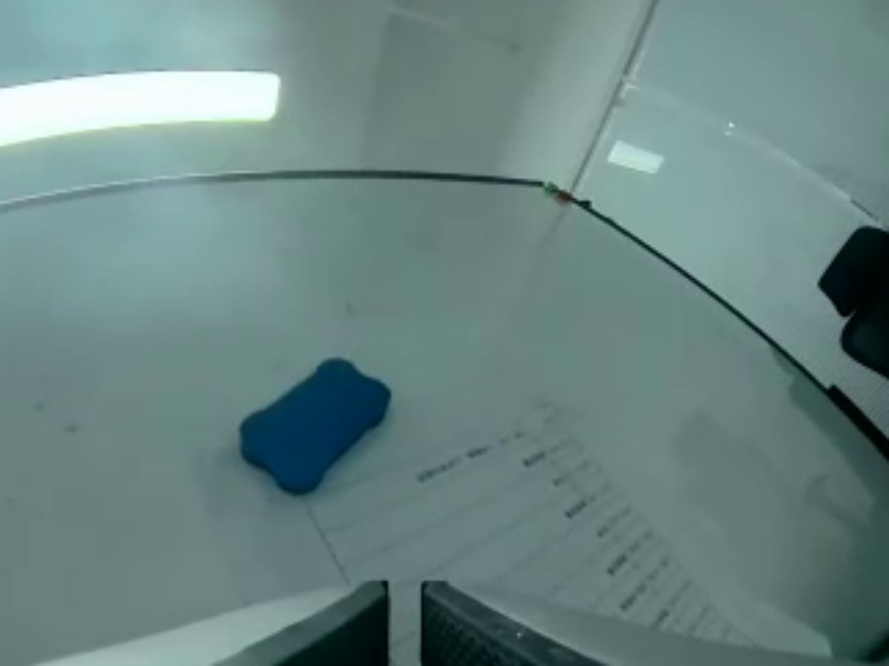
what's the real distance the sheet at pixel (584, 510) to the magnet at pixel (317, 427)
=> around 5.6 inches
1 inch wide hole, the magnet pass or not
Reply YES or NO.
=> NO
